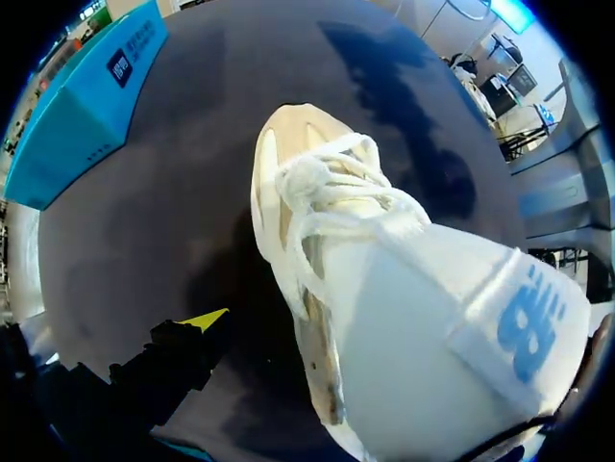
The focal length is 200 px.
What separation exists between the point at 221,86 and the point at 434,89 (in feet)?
1.128

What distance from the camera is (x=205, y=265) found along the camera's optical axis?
0.529ft

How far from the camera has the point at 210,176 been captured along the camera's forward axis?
0.172m

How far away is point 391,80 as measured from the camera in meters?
0.219

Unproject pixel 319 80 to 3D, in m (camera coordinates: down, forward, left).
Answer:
(-0.197, 0.202, -0.018)

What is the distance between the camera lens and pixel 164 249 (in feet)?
0.518

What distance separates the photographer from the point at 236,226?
169mm

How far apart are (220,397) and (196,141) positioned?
0.869 feet

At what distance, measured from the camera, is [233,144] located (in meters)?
0.178

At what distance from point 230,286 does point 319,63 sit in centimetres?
30.1

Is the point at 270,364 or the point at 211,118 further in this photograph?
the point at 211,118

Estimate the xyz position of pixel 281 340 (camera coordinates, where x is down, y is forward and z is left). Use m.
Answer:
(0.091, 0.160, 0.021)

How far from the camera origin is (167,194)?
6.46 inches

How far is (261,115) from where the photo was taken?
7.32 inches

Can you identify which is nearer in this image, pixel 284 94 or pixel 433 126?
pixel 284 94

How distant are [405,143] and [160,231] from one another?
0.918ft

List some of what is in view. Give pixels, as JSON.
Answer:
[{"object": "shoe", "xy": [385, 289]}, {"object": "loose white laces", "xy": [336, 192]}]

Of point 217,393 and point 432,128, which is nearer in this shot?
point 217,393
